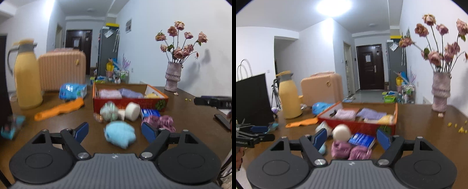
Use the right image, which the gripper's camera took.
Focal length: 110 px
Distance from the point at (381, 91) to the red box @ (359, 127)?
4.38 metres

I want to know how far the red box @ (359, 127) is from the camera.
0.39 metres

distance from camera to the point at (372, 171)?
0.05 metres

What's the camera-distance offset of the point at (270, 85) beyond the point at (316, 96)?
1.51 metres

